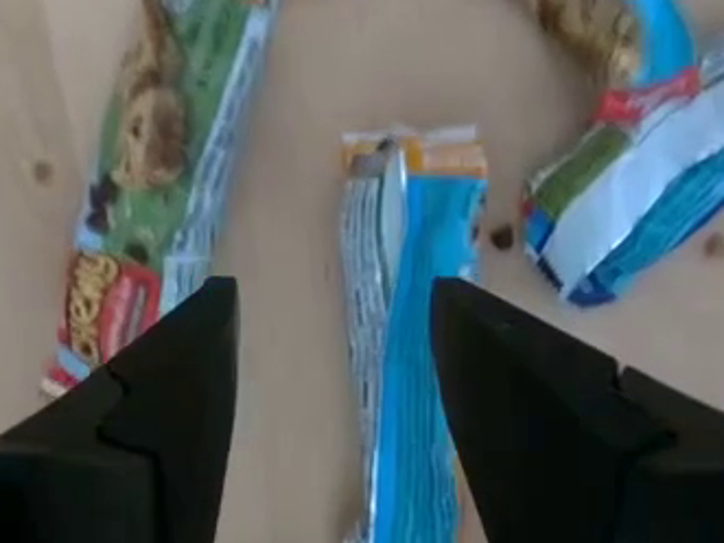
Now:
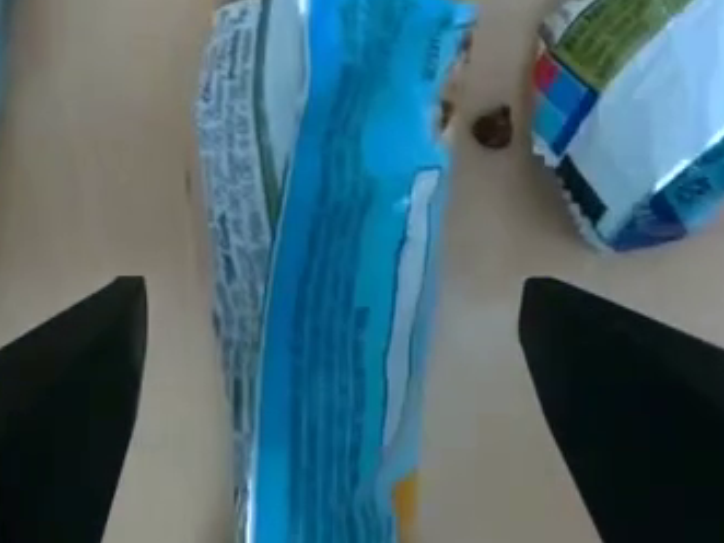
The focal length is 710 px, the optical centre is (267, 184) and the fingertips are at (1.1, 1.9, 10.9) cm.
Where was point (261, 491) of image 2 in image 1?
[382, 450]
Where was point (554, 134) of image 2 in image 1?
[536, 242]
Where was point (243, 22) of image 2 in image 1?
[368, 191]
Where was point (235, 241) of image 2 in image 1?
[364, 306]
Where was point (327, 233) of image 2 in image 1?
[415, 301]
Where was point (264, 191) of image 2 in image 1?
[382, 280]
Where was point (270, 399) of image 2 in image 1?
[386, 394]
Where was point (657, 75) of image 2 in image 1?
[583, 213]
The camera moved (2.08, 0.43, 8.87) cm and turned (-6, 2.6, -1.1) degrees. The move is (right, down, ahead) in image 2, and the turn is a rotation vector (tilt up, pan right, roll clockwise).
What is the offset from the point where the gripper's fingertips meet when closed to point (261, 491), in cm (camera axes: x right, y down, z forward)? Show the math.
In image 1: (382, 450)
Lens distortion: small
With the camera's turn undone = (382, 450) rotated by (6, -2.6, 1.1) degrees = (342, 369)
Shift in y = 369 - 491 = -122 px
Pixels from centre = 369 - 184 = 185 px
Depth = (focal length * move down - pixels from centre * move ahead) / shift = (710 * 0.43 - 185 * 8.87) / (-122) = (305.3 - 1640.95) / (-122) = -1335.65 / (-122) = 10.9 cm
Right of the camera = (x - centre x) * depth / focal length = (261 - 267) * 10.9 / 710 = -0.1 cm
Down from the camera = (y - centre y) * depth / focal length = (491 - 184) * 10.9 / 710 = 4.7 cm
Offset = (right, down, depth) - fingertips = (-0.1, 4.7, 10.9) - (1.1, 1.9, 10.9) = (-1.2, 2.8, 0.0) cm
Between the fingers? no
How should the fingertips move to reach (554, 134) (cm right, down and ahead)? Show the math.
In image 1: (536, 242)
Lens distortion: small
With the camera's turn undone = (536, 242) rotated by (6, -2.6, 1.1) degrees = (498, 172)
Shift in x = 498 - 554 = -56 px
Pixels from centre = 498 - 267 = 231 px
Depth = (focal length * move right - pixels from centre * move ahead) / shift = (710 * 2.08 - 231 * 8.87) / (-56) = (1476.8 - 2048.97) / (-56) = -572.17 / (-56) = 10.2 cm
Right of the camera = (x - centre x) * depth / focal length = (554 - 267) * 10.2 / 710 = 4.1 cm
Down from the camera = (y - centre y) * depth / focal length = (134 - 184) * 10.2 / 710 = -0.7 cm
Offset = (right, down, depth) - fingertips = (4.1, -0.7, 10.2) - (1.1, 1.9, 10.9) = (3.0, -2.6, -0.7) cm
Between the fingers? no
